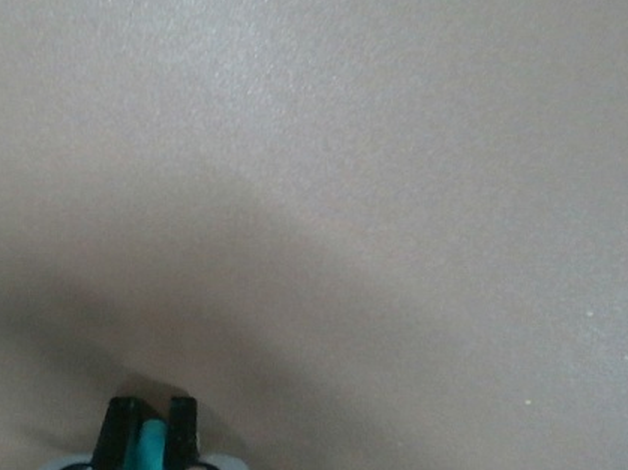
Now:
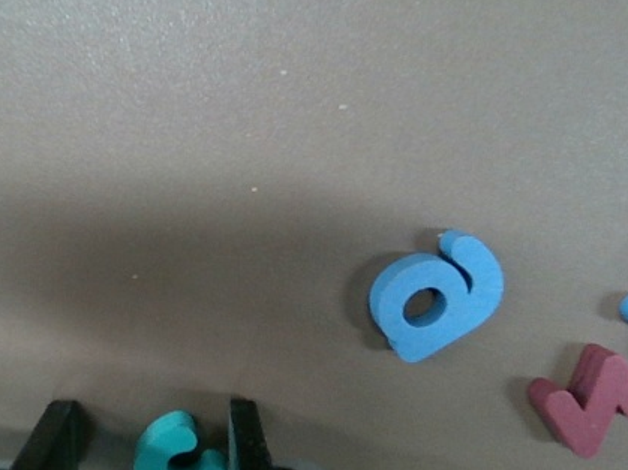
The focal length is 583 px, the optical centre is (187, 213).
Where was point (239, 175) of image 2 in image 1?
[519, 385]
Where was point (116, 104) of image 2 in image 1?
[442, 292]
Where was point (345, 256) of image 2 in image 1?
out of view
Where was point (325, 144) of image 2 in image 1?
[601, 383]
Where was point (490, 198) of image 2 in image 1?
out of view
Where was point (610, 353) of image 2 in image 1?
out of view
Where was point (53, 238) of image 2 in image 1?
[341, 387]
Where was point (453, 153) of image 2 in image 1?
out of view
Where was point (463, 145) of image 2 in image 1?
out of view
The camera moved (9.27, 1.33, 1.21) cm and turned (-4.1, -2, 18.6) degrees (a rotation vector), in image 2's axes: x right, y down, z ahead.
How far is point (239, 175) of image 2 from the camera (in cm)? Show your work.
In image 1: (519, 385)
Lens distortion: small
With the camera's turn undone = (519, 385) rotated by (4.1, 2, -18.6) degrees = (574, 226)
Parallax in x = 574 - 239 = 335 px
Pixels from centre = 574 - 187 = 387 px
Depth = (focal length × move right - pixels from centre × move ahead) / parallax = (583 × 9.27 - 387 × 1.21) / 335 = (5404.41 - 468.27) / 335 = 4936.14 / 335 = 14.7 cm
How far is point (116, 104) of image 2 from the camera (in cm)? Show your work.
In image 1: (442, 292)
Lens distortion: small
With the camera's turn undone = (442, 292) rotated by (4.1, 2, -18.6) degrees = (471, 162)
Parallax in x = 471 - 116 = 355 px
Pixels from centre = 471 - 187 = 284 px
Depth = (focal length × move right - pixels from centre × move ahead) / parallax = (583 × 9.27 - 284 × 1.21) / 355 = (5404.41 - 343.64) / 355 = 5060.77 / 355 = 14.3 cm
